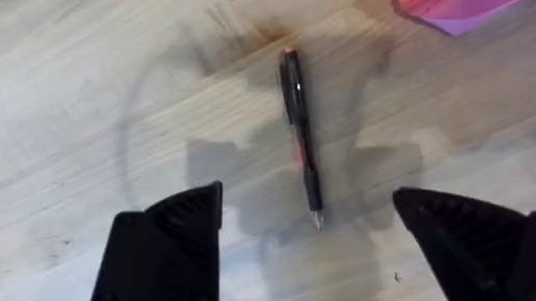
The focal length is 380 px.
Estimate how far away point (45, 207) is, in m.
0.34
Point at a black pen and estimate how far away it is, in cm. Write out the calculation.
Position in the image: (289, 69)
Endpoints: (285, 50), (319, 229)
Apparent size = √((319 − 285)² + (229 − 50)²) = 182 px
Real size ≈ 14.7 cm
Depth = focal length × real size / apparent size = 380 × 14.7 / 182 = 30.7 cm
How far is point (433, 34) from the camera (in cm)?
29.0
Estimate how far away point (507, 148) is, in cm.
29.9
